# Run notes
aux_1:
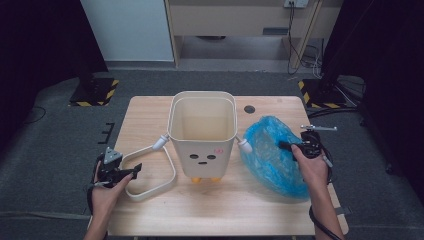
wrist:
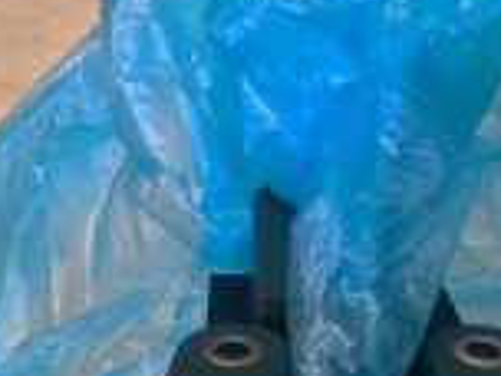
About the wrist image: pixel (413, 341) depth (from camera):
3.0 inches
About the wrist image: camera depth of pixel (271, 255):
3.6 inches
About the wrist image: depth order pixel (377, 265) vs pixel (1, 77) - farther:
pixel (1, 77)
